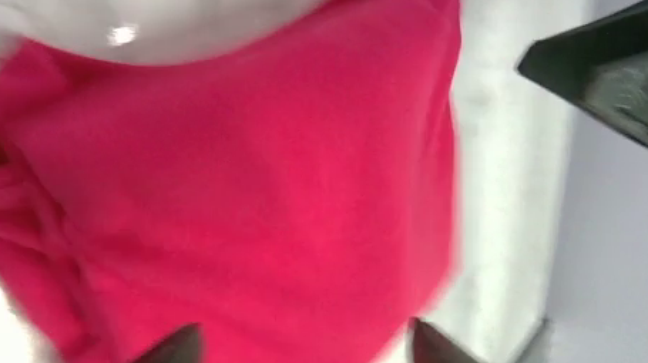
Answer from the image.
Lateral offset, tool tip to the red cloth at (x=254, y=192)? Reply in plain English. I need to move sideways to line up with the red cloth at (x=254, y=192), and the move is 1.7 centimeters left.
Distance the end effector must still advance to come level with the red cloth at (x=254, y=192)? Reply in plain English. The fingertips would come level with the red cloth at (x=254, y=192) after a forward move of 5.9 centimeters.
